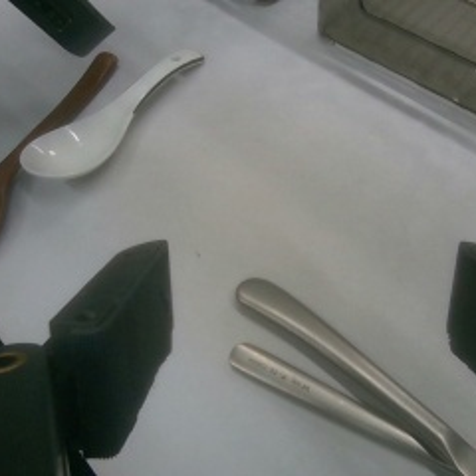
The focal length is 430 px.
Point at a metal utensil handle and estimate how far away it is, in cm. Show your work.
Position in the image: (254, 361)
Endpoints: (232, 351), (422, 446)
Size in the image = sqrt((422 - 232)^2 + (446 - 351)^2) = 212 px
Physical size ≈ 8.6 cm
Depth = focal length * physical size / size in the image = 430 * 8.6 / 212 = 17.4 cm
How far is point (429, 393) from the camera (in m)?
0.184
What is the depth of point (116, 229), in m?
0.231
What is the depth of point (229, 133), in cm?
25.7
